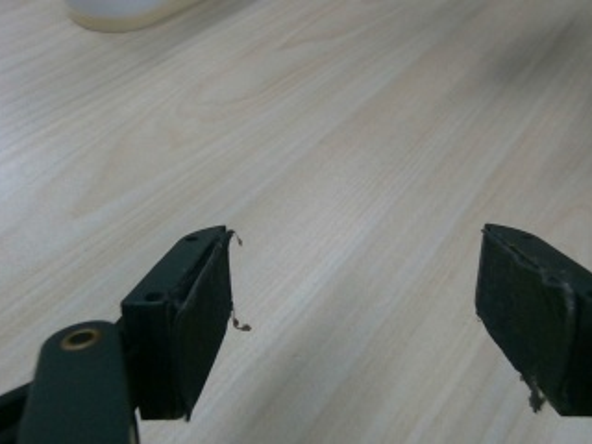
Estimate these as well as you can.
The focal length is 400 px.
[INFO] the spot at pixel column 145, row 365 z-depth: 69 mm
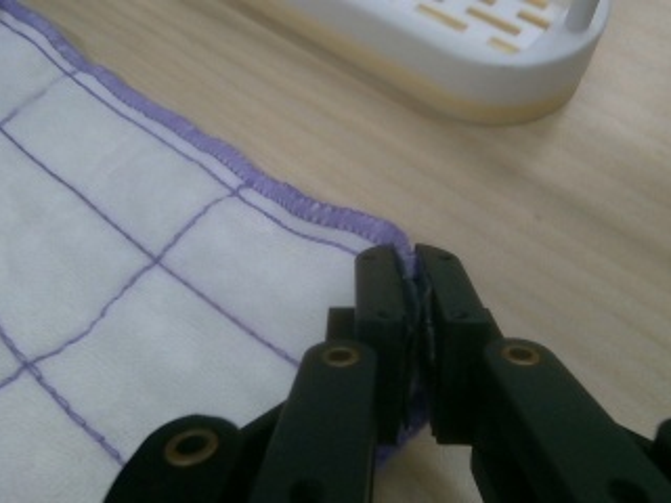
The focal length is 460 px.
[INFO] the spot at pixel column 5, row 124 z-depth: 179 mm
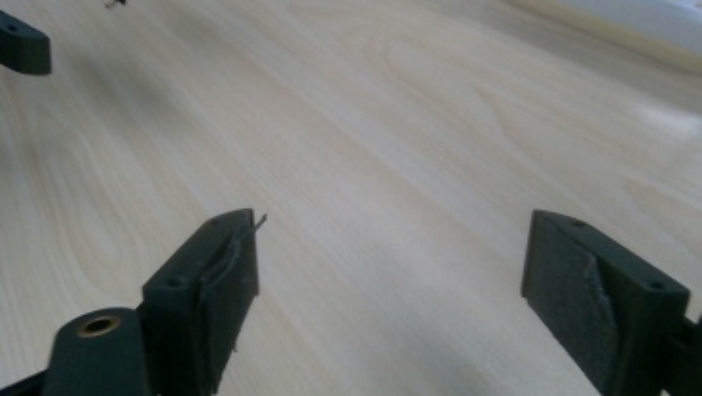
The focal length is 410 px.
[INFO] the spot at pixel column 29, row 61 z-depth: 174 mm
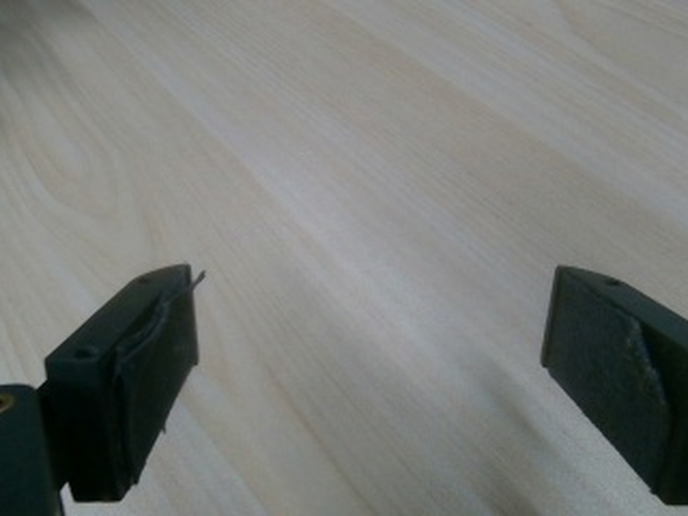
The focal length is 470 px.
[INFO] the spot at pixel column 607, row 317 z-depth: 79 mm
